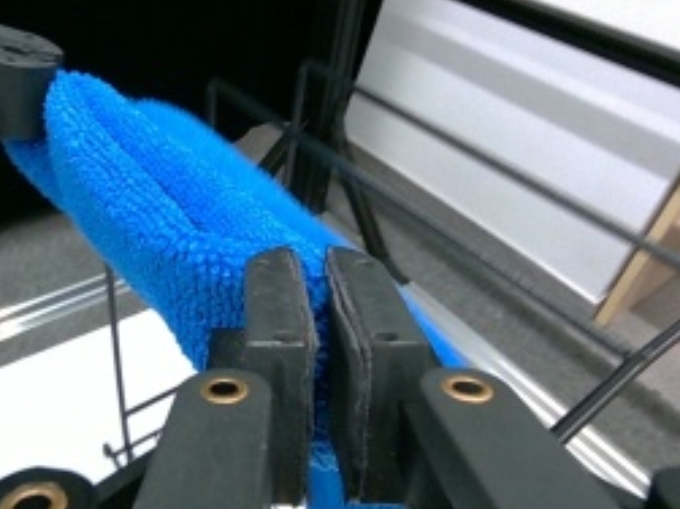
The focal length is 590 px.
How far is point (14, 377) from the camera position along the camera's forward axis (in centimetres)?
41.1

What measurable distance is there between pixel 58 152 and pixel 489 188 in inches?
58.87

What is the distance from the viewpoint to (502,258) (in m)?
1.603

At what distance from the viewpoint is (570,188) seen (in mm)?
1412

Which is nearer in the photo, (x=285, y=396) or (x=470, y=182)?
(x=285, y=396)

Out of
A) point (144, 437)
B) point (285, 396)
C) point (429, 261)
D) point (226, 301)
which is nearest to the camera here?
point (285, 396)

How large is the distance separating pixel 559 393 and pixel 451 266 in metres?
0.425

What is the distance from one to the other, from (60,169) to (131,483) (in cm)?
11.6

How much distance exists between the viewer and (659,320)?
5.157 ft

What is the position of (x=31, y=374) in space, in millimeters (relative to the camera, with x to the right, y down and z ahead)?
(-233, 91, 416)

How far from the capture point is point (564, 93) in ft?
4.426

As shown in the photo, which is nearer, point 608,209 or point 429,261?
point 608,209

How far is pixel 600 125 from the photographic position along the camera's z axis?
51.98 inches

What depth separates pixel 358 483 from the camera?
0.265 feet

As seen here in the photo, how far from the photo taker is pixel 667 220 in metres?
1.305

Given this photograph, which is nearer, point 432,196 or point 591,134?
point 591,134

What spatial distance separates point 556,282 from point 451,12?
2.326ft

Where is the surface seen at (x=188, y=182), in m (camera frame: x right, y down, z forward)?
(-0.038, -0.018, 0.145)

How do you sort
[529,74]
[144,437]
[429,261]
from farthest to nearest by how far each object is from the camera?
[429,261]
[529,74]
[144,437]

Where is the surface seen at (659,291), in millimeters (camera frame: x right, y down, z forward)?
(826, 96, 1669)

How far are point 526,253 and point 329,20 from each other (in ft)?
2.466

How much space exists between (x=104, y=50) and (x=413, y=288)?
2.969ft

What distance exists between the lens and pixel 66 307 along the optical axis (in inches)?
49.89
